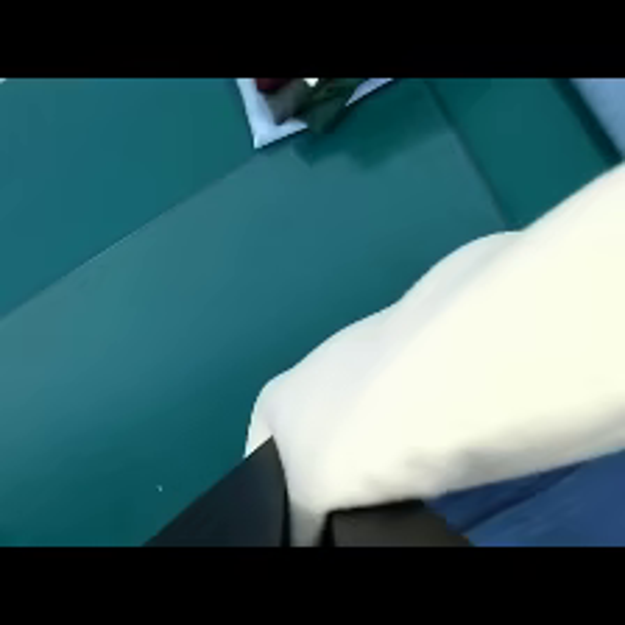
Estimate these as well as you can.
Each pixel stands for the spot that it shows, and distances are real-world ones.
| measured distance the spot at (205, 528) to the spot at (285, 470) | 3 centimeters. |
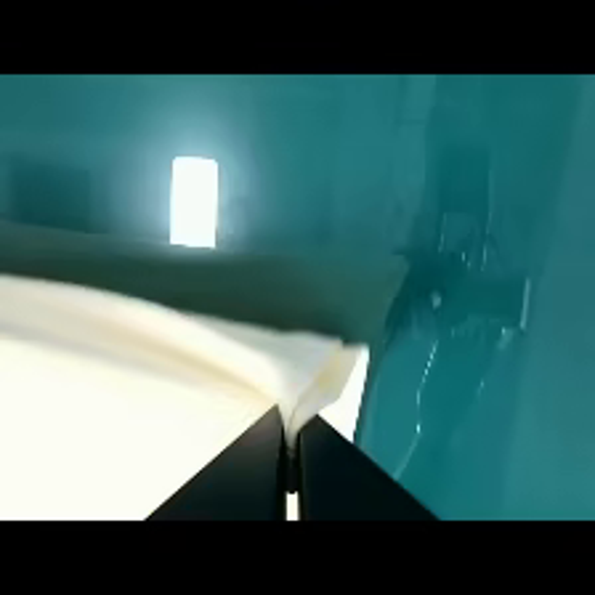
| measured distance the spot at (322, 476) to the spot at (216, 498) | 2 centimeters. |
